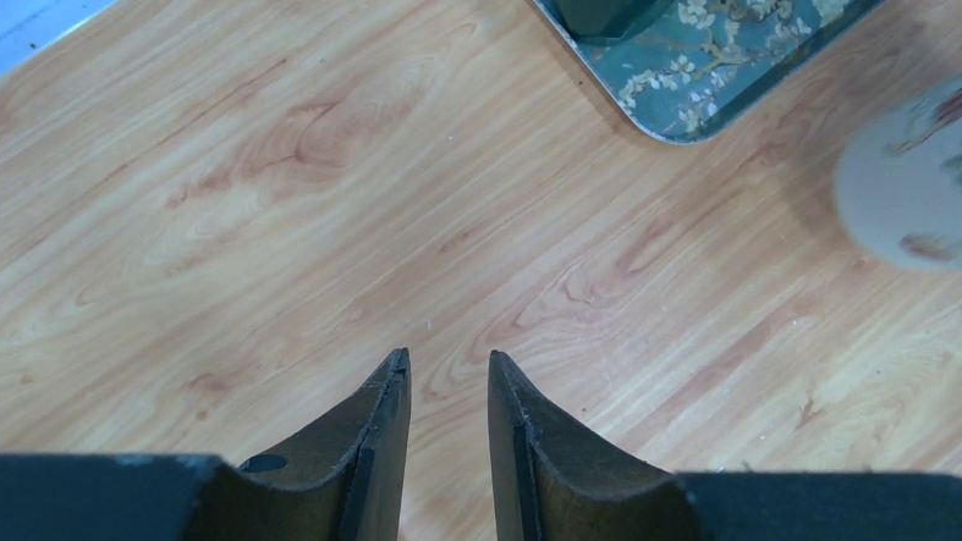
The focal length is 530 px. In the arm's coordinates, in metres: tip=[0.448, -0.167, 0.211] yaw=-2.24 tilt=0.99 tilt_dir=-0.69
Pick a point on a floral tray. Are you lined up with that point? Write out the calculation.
Floral tray: pixel (690, 72)
Going straight down, the gripper lands at: (438, 353)
Gap right in the image ≈ 0.169 m
Gap up in the image ≈ 0.195 m
Image right, in the arm's axes = (cos(yaw), sin(yaw)) = (cos(-2.24), sin(-2.24)) = (-0.620, -0.784)
Image up, in the arm's axes = (-sin(yaw), cos(yaw)) = (0.784, -0.620)
Move = gap right × image right + gap up × image up = 0.169 × (-0.620, -0.784) + 0.195 × (0.784, -0.620) = (0.048, -0.253) m
New position = tip + move = (0.448, -0.167) + (0.048, -0.253) = (0.496, -0.420) m
Length of the move = √(0.048² + (-0.253)²) = 0.258 m
Lined up (within 0.02 m)? 0.258 ≥ 0.02, so no
